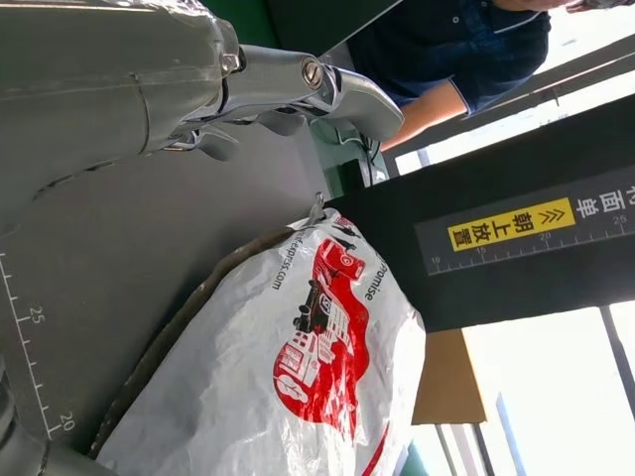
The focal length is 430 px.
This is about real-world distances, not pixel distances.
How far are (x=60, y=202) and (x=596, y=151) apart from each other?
35.1 centimetres

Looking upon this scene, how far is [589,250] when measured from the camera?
0.329 m

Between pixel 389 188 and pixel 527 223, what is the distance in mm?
115

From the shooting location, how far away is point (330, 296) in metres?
0.271

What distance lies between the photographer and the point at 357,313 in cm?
28.6

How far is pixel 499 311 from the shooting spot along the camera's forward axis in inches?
14.30

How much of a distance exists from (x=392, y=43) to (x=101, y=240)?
1.010 meters

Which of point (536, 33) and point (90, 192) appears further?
point (536, 33)

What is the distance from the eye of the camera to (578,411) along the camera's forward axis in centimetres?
273.1

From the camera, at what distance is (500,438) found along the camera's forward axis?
9.728 ft

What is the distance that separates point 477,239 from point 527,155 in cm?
7.5

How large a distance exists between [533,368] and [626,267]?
289.1cm

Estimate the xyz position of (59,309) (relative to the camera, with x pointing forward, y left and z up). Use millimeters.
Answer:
(189, 119, -33)

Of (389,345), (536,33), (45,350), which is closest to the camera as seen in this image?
(45,350)

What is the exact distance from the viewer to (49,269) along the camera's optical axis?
0.623 feet

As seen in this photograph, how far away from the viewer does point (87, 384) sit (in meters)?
0.190

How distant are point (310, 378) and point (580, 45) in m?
2.937

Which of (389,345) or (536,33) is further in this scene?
(536,33)

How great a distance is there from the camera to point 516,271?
0.354 metres

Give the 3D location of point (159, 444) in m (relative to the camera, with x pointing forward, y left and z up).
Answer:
(0.157, 0.060, -0.078)

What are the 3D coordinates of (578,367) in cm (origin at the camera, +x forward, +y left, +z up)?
(271.8, -159.1, -79.2)

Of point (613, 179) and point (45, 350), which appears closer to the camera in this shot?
point (45, 350)

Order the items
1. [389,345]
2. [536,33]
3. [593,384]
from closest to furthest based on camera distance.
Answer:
[389,345], [536,33], [593,384]
